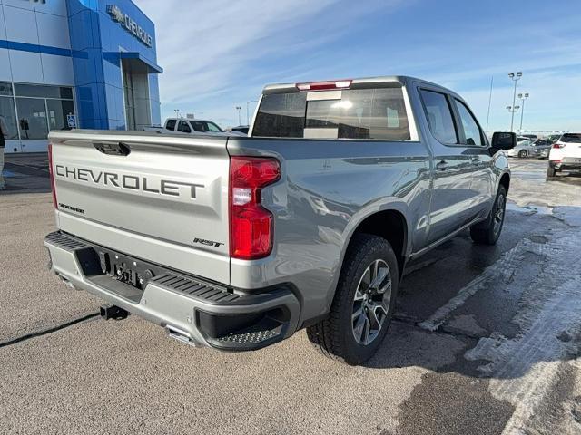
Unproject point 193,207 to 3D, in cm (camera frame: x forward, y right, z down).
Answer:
(220, -49, -5)

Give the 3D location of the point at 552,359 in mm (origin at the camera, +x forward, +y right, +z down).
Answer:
(3100, 1878, 1019)

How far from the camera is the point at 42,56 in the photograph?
2411cm

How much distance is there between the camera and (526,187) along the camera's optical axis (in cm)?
1359

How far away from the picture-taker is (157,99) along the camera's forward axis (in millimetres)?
37062

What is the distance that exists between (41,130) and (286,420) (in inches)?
1076

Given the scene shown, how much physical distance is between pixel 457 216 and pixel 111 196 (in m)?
3.35

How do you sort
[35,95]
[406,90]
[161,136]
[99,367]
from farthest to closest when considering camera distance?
[35,95]
[406,90]
[99,367]
[161,136]

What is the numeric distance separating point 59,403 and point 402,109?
3.28 m

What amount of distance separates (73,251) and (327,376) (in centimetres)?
188

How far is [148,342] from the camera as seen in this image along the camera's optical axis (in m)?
3.27

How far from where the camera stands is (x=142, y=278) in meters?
2.60

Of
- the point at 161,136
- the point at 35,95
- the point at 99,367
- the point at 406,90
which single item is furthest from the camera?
the point at 35,95

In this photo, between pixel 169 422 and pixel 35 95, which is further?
pixel 35 95

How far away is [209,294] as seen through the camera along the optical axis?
2.17m

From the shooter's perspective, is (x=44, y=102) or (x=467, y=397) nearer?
(x=467, y=397)

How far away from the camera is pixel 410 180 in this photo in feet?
10.8

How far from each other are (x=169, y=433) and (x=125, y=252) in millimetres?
1074

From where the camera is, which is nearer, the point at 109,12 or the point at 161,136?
the point at 161,136

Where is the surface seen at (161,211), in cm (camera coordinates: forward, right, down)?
(237, -71, -3)

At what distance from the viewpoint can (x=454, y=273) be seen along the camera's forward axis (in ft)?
16.5

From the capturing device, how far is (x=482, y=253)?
5855mm

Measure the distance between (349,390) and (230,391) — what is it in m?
0.75
